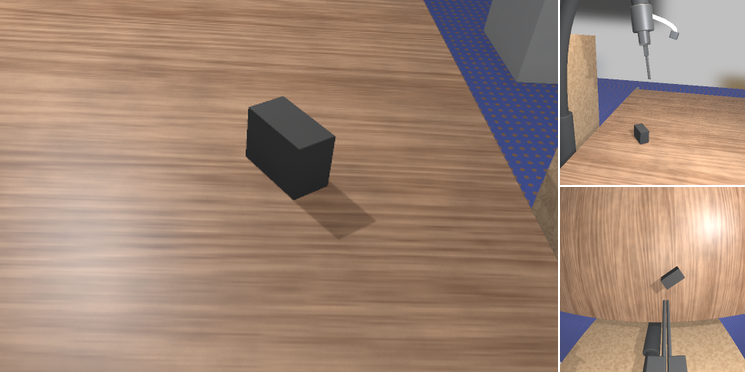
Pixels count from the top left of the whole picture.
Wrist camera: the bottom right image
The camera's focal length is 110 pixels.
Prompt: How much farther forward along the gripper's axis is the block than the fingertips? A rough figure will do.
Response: 18 centimetres

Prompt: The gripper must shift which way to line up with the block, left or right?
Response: right

